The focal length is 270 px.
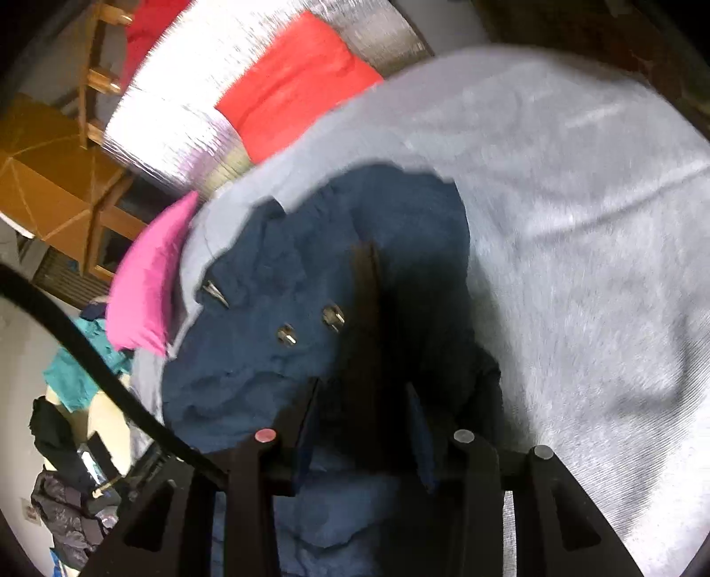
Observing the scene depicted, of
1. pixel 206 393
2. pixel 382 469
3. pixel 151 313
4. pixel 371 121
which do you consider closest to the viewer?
pixel 382 469

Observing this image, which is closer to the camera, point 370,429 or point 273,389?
point 370,429

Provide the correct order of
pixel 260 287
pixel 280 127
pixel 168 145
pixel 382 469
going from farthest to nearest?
pixel 168 145 → pixel 280 127 → pixel 260 287 → pixel 382 469

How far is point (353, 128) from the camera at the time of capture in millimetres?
347

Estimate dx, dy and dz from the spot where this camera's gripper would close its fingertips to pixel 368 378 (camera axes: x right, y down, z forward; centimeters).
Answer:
(0.3, -0.5, -0.3)

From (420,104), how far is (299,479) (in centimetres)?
39.4

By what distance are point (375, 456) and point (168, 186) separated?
1.125 m

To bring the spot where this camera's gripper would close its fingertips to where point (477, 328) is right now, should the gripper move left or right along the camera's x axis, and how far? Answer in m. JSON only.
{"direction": "right", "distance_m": 0.066}

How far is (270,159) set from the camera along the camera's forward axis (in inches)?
20.91

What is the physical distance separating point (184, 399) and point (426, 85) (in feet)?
1.663

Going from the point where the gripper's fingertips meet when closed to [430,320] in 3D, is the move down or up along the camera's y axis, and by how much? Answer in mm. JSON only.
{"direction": "up", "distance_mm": 33}

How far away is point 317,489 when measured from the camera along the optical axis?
0.134 m

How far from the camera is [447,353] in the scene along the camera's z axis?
114mm

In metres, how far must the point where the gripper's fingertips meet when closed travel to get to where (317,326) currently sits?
0.048

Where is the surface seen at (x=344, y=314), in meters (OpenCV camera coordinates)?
(-0.008, 0.001, 0.150)

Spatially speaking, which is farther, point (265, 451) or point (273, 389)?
point (273, 389)

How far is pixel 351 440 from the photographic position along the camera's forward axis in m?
0.124

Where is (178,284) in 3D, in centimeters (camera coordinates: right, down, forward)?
(-43.4, -6.8, 55.0)

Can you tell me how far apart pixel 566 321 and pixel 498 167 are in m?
0.130

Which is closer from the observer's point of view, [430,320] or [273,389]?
[430,320]

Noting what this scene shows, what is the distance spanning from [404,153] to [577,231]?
7.33 inches

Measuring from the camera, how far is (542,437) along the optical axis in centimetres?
10.1

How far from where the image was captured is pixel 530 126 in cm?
16.2

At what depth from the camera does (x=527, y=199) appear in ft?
0.487

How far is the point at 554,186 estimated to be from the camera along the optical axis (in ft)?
0.451

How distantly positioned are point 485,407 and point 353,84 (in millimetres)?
648

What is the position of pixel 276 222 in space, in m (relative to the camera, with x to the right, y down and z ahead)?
(-0.096, -0.104, 0.292)
